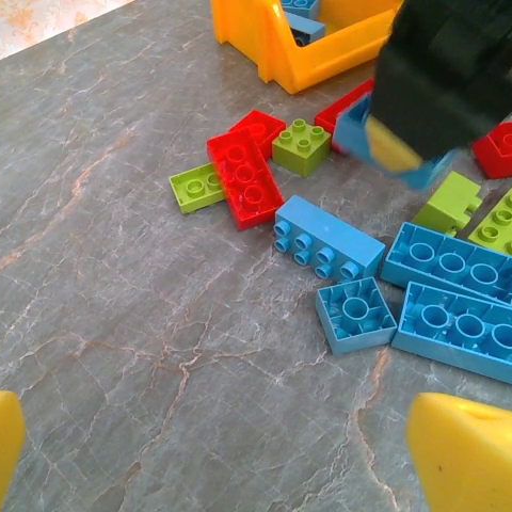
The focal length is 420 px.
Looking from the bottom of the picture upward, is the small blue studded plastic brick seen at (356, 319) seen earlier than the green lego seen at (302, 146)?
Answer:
yes
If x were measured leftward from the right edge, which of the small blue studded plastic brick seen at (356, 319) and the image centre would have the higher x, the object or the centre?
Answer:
the centre
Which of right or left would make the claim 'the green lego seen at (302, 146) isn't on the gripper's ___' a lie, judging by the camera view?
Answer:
right
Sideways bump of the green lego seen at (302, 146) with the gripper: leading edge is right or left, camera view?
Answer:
right
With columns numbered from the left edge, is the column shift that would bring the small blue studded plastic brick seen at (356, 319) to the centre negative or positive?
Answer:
negative
